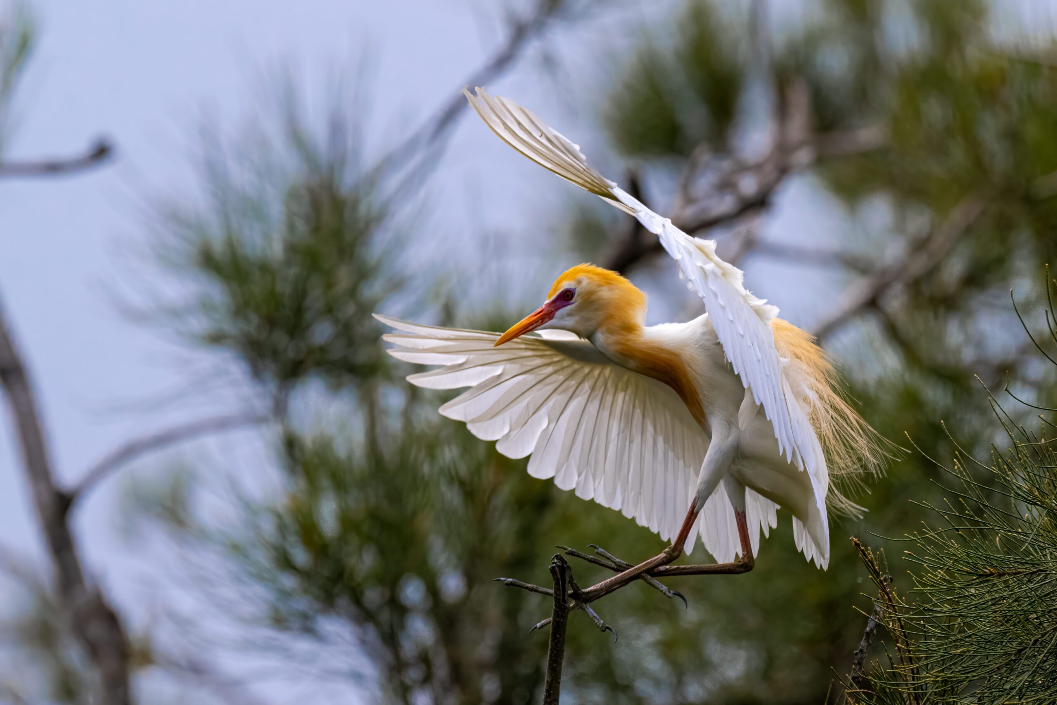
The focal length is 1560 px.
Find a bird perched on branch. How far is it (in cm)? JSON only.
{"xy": [657, 389], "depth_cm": 138.6}
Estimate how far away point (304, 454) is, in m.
1.986
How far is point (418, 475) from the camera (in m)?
1.962
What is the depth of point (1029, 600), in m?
1.049
